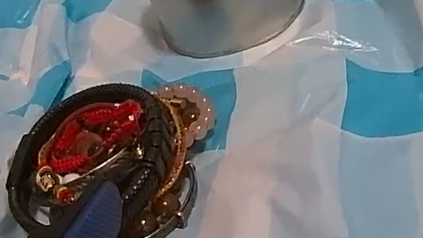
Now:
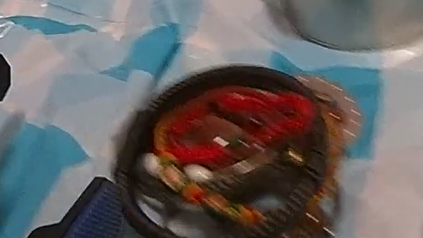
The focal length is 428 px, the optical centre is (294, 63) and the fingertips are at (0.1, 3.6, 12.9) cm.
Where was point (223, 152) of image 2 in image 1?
[84, 158]
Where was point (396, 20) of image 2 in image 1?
[254, 21]
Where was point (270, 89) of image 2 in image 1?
[118, 100]
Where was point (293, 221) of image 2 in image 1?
[147, 209]
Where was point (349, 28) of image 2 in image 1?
[210, 36]
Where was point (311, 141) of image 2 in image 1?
[150, 138]
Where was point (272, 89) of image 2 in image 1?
[119, 100]
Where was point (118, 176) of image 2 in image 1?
[11, 190]
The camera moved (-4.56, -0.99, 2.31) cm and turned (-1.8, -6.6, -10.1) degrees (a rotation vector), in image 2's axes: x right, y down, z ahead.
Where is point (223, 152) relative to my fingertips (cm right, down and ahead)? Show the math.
Same point in image 1: (84, 158)
Lens distortion: too large to triangulate
Depth: about 13.6 cm
Right of the camera = (x - centre x) * depth / focal length = (223 - 294) * 13.6 / 428 = -2.3 cm
Down from the camera = (y - centre y) * depth / focal length = (152 - 63) * 13.6 / 428 = 2.8 cm
Offset = (right, down, depth) - fingertips = (-2.3, 2.8, 13.6) - (0.1, 3.6, 12.9) = (-2.4, -0.8, 0.7) cm
Would closing now pinch that exact spot? maybe
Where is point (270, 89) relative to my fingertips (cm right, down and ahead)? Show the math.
Same point in image 1: (118, 100)
Lens distortion: too large to triangulate
Depth: about 16.1 cm
Right of the camera = (x - centre x) * depth / focal length = (270 - 294) * 16.1 / 428 = -0.9 cm
Down from the camera = (y - centre y) * depth / focal length = (89 - 63) * 16.1 / 428 = 1.0 cm
Offset = (right, down, depth) - fingertips = (-0.9, 1.0, 16.1) - (0.1, 3.6, 12.9) = (-1.0, -2.6, 3.2) cm
Would closing now pinch that exact spot? no
